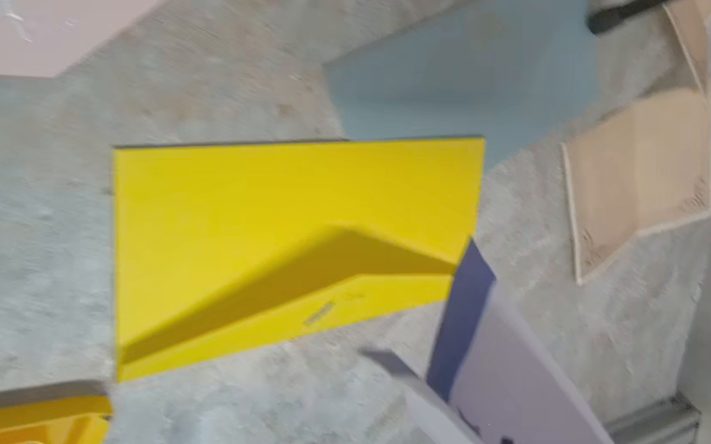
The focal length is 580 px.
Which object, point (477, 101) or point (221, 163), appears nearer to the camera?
point (221, 163)

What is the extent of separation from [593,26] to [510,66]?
0.280 ft

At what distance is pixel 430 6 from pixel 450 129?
7.7 centimetres

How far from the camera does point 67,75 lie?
275 millimetres

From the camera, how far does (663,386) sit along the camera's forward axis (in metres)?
0.628

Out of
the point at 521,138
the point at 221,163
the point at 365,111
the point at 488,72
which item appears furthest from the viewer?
the point at 521,138

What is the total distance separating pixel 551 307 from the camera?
48.5 centimetres

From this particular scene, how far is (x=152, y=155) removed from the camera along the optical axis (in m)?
0.300

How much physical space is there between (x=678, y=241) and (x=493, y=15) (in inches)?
13.92

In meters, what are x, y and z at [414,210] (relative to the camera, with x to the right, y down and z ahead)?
(0.040, -0.007, 0.382)

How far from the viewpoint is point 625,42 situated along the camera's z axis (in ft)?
1.421

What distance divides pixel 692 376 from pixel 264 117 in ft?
2.160

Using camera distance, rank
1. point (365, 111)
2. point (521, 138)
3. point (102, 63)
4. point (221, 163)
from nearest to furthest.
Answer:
point (102, 63) < point (221, 163) < point (365, 111) < point (521, 138)

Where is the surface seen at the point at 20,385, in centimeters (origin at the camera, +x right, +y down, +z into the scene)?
(-14.0, 6.4, 31.0)

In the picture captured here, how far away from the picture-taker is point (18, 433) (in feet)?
0.991

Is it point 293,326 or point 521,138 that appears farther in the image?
point 521,138

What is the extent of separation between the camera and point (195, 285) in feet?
1.085

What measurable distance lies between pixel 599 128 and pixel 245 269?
293mm

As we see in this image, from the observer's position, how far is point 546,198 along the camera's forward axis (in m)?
0.442

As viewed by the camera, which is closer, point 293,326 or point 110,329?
point 110,329

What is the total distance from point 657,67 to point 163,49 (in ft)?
1.305

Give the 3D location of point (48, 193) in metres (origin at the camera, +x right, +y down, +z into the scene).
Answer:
(-0.125, -0.015, 0.287)

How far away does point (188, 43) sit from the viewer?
29.0 centimetres
